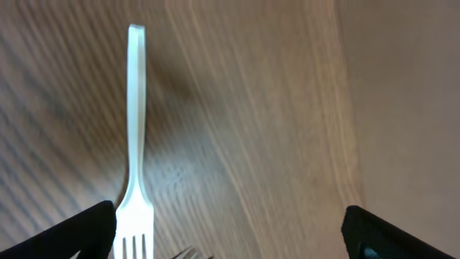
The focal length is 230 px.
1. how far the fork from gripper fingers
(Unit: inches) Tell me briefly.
Close to 3.8 in.
